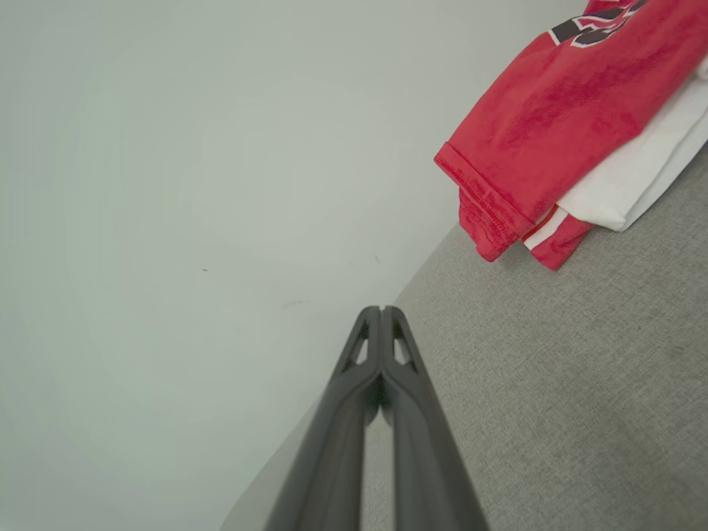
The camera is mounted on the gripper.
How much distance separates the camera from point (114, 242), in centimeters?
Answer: 42.6 centimeters
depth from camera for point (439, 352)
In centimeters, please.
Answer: 29.8 centimeters
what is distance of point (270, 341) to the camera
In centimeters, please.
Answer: 48.7 centimeters
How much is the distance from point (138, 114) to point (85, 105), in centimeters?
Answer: 5.5 centimeters
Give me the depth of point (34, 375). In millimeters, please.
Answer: 469 millimeters
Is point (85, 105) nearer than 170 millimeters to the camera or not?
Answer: No
